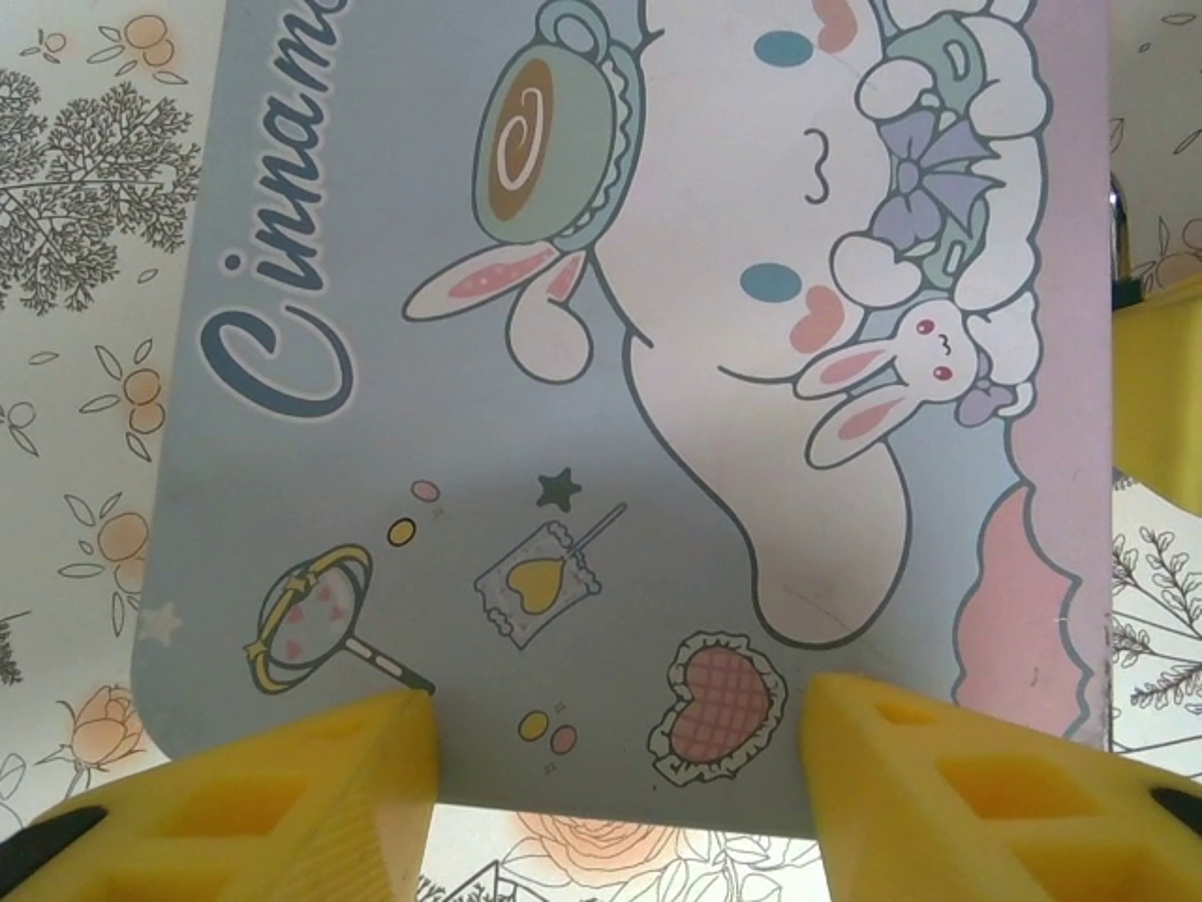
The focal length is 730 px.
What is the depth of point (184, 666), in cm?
9.8
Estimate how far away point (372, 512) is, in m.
0.097
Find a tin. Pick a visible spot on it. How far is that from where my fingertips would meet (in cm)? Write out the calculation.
Where the fingertips would meet: pixel (621, 719), depth ≈ 9.4 cm
Tin: pixel (376, 282), depth ≈ 10.0 cm
Forward = object depth − fingertip depth = 10.0 − 9.4 = 0.6 cm
Right of the fingertips ≈ -3.4 cm
Down from the fingertips ≈ -5.8 cm
Total distance = √(forward² + right² + down²) = √(0.6² + (-3.4)² + (-5.8)²) = 6.7 cm
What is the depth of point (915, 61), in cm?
10.1
